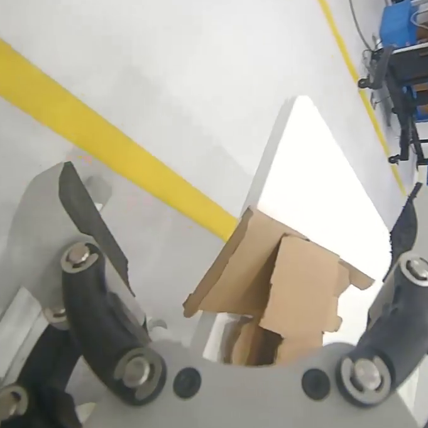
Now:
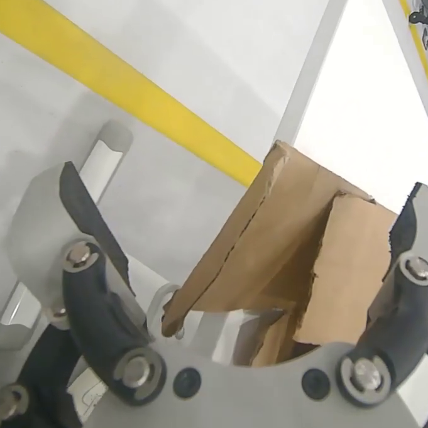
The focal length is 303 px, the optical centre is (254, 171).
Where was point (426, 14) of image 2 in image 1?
[372, 80]
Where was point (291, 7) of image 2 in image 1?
[256, 76]
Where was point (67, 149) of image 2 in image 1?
hidden
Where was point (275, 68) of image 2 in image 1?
[242, 127]
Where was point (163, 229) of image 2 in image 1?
[135, 277]
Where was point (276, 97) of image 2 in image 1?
[243, 153]
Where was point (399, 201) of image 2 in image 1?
[337, 242]
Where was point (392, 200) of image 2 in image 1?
[331, 242]
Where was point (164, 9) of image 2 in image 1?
[147, 77]
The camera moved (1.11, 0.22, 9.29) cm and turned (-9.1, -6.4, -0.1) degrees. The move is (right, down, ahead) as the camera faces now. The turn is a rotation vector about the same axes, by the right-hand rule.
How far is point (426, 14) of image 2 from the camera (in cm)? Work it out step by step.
In image 1: (372, 80)
Lens distortion: too large to triangulate
Depth ≈ 188.3 cm
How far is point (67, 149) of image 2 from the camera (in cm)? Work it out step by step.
In image 1: hidden, so can't triangulate
Depth ≈ 63.3 cm
